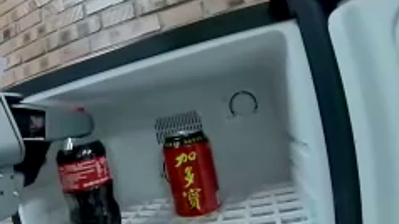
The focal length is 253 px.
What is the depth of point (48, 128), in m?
0.23
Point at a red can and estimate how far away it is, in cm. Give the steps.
Pixel: (192, 170)
Edges: (165, 177), (214, 169)
Apparent size = √((214 - 165)² + (177 - 169)²) = 50 px
Actual size ≈ 6.3 cm
Depth = focal length · actual size / apparent size = 253 · 6.3 / 50 = 31.9 cm
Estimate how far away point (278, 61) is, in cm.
25.9
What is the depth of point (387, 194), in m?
0.12
